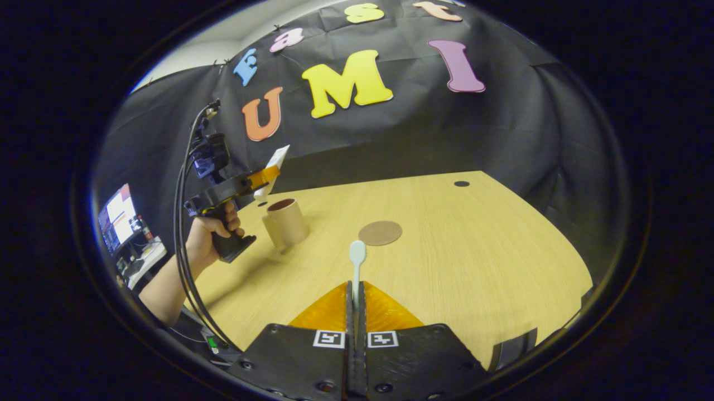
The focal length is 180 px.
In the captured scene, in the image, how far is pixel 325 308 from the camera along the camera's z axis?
0.097 m

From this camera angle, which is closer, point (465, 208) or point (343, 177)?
point (465, 208)

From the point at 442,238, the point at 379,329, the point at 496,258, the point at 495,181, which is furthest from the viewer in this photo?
the point at 495,181

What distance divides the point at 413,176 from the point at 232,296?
26.73 inches

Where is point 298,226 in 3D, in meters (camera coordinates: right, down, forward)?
(-0.127, 0.051, 0.359)

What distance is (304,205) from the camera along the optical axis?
23.21 inches

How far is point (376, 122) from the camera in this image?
574mm

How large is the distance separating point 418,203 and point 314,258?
288 millimetres

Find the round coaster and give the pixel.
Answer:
[380,233]

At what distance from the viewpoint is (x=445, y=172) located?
602 mm

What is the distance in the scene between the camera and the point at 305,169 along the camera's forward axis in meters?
0.739

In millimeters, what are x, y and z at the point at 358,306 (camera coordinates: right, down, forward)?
(-1, 78, 105)

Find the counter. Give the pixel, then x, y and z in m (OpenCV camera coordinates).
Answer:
(474, 250), at (0.181, 0.081, 0.231)

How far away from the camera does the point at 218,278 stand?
26.1 centimetres

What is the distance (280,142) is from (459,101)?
2.531ft

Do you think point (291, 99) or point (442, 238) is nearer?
point (442, 238)

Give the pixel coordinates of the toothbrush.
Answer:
(356,267)

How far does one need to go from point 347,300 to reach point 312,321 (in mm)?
34

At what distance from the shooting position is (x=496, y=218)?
0.944 feet

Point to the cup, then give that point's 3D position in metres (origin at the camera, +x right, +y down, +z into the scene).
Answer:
(285, 221), at (-0.148, 0.037, 0.339)

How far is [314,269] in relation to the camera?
273 millimetres
